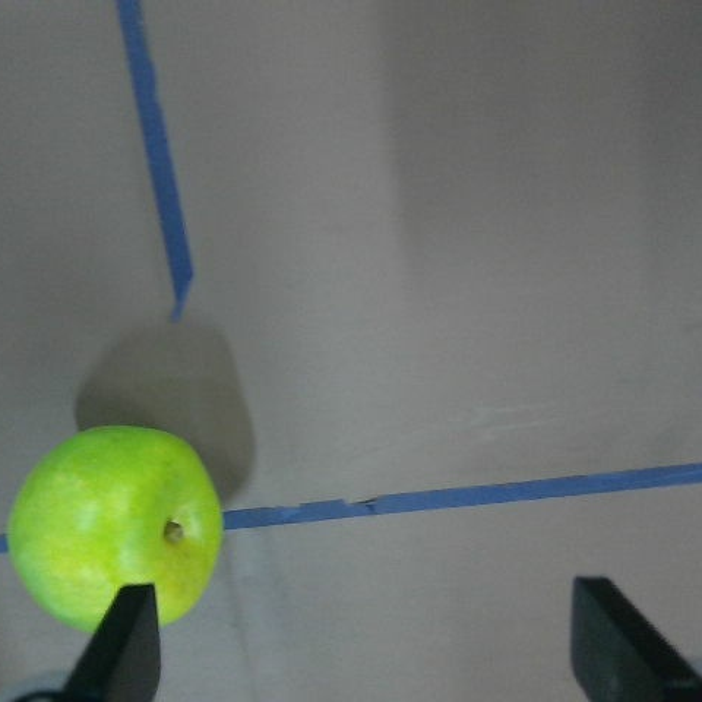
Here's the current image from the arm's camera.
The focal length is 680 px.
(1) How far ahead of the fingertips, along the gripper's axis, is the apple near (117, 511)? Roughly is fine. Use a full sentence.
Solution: The approach-axis offset between the TCP and the apple near (117, 511) is 9cm.
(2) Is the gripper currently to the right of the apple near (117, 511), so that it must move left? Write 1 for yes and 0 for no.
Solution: 1
